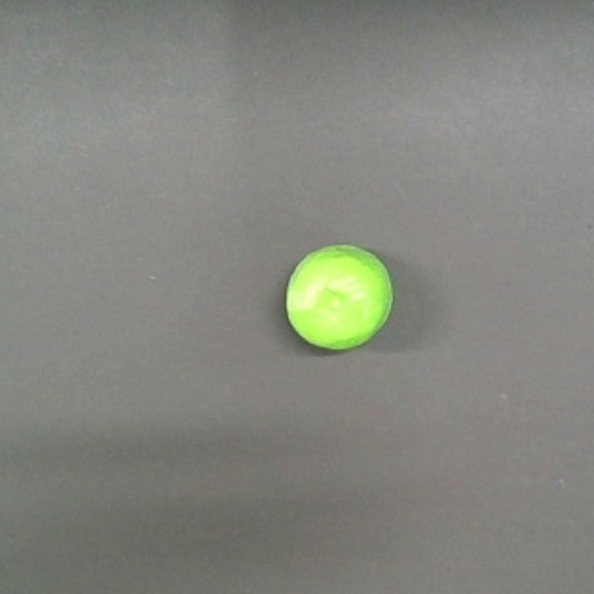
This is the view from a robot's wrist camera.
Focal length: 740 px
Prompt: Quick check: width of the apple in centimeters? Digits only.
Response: 7.7

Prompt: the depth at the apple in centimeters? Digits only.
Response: 51.1

